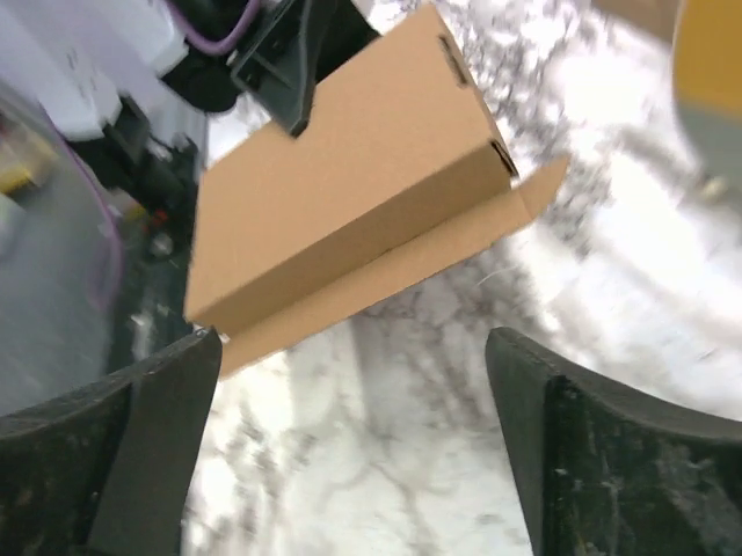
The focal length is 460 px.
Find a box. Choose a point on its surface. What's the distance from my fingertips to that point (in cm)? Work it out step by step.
Where the fingertips would meet: pixel (352, 336), depth ≈ 14.9 cm
Box: pixel (390, 191), depth ≈ 21.5 cm
Ahead = object depth - fingertip depth = 21.5 - 14.9 = 6.6 cm
Right of the fingertips ≈ 1.5 cm
Down from the fingertips ≈ -6.0 cm
Distance = sqrt(ahead^2 + right^2 + down^2) = sqrt(6.6^2 + 1.5^2 + (-6.0)^2) = 9.0 cm
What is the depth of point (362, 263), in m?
0.24
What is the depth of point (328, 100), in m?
0.28
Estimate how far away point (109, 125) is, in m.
0.50
